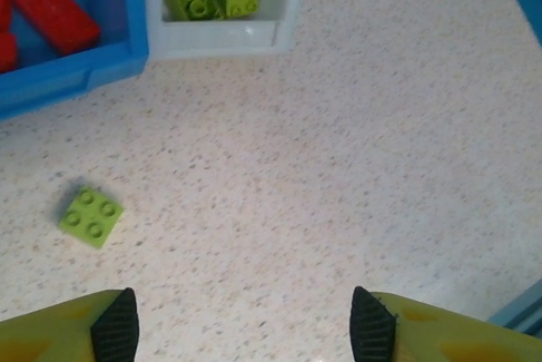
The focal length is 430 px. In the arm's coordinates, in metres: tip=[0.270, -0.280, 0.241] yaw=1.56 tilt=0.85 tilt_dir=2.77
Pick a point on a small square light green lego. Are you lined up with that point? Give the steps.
Small square light green lego: at (91, 218)
Spot straight below the gripper: (121, 297)
Gap right in the image ≈ -0.025 m
Gap up in the image ≈ 0.050 m
Image right, in the arm's axes = (cos(yaw), sin(yaw)) = (cos(1.56), sin(1.56)) = (0.011, 1.000)
Image up, in the arm's axes = (-sin(yaw), cos(yaw)) = (-1.000, 0.011)
Move = gap right · image right + gap up · image up = -0.025 · (0.011, 1.000) + 0.050 · (-1.000, 0.011) = (-0.050, -0.024) m
New position = tip + move = (0.270, -0.280) + (-0.050, -0.024) = (0.220, -0.304) m
Length of the move = √((-0.050)² + (-0.024)²) = 0.055 m
Lined up (within 0.02 m)? 0.055 ≥ 0.02, so no
